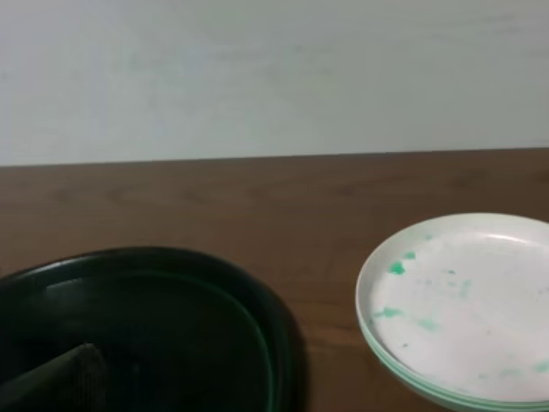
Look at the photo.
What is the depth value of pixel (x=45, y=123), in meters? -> Around 0.741 meters.
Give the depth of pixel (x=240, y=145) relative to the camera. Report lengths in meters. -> Around 0.661 meters.
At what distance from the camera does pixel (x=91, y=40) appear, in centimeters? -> Around 64.8 centimeters.
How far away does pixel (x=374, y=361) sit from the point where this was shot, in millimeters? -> Around 309 millimeters.
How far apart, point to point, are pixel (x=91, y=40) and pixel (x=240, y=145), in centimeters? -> Around 23.1 centimeters.
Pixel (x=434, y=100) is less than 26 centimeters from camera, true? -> No.
